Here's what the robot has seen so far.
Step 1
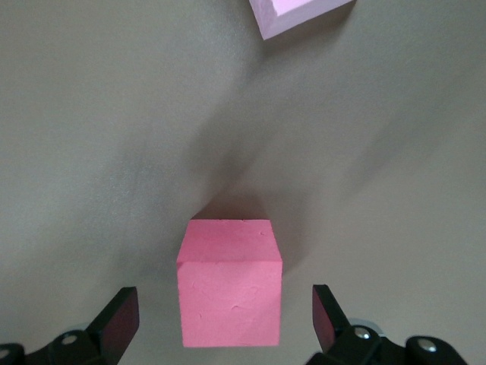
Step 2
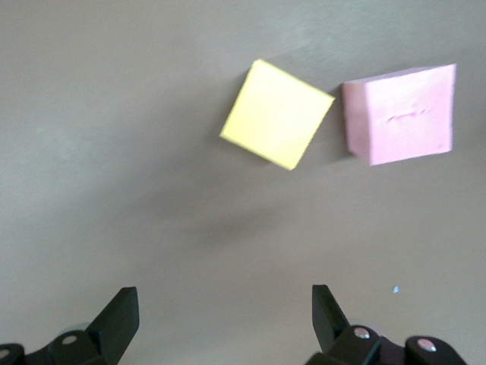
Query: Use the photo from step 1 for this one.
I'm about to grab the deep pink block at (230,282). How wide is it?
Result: A grasp on the deep pink block at (230,282) requires a jaw opening of about 5.4 centimetres.
